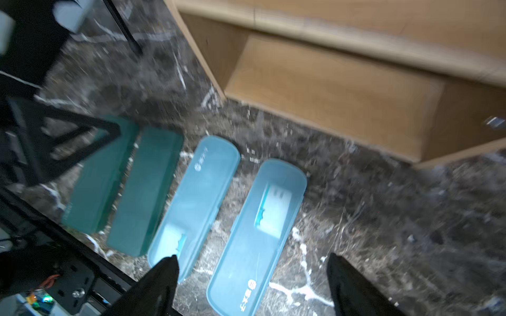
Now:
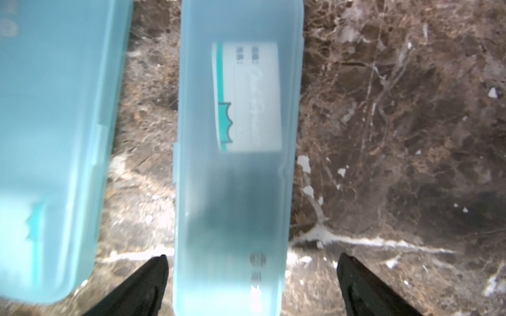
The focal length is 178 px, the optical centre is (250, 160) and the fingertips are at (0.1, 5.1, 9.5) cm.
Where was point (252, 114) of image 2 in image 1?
[272, 217]
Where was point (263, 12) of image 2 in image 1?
[288, 179]
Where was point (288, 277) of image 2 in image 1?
[286, 311]
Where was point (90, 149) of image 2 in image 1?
[211, 217]
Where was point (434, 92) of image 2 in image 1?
[376, 229]
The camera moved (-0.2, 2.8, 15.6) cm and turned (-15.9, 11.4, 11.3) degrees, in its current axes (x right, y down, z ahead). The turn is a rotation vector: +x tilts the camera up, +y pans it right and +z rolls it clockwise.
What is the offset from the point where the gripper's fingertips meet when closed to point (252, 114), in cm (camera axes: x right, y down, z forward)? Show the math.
Match in image 1: (272, 217)
Lens distortion: small, but non-square pixels can throw off triangulation
Depth by eye: about 10.3 cm
Right of the camera: about 0.1 cm
Down from the camera: about -2.5 cm
From the fingertips = (right, down, depth) - fingertips = (0.1, -2.5, 10.3) - (0.1, 5.1, 9.5) = (0.0, -7.6, 0.8) cm
Would the fingertips close on that exact spot? no
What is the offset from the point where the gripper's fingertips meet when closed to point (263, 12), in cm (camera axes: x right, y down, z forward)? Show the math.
Match in image 1: (288, 179)
Lens distortion: small, but non-square pixels can throw off triangulation
Depth by eye: about 10.2 cm
Right of the camera: about 0.7 cm
Down from the camera: about -7.9 cm
From the fingertips = (right, down, depth) - fingertips = (0.7, -7.9, 10.2) - (0.1, 5.1, 9.5) = (0.6, -13.0, 0.7) cm
Would the fingertips close on that exact spot? no
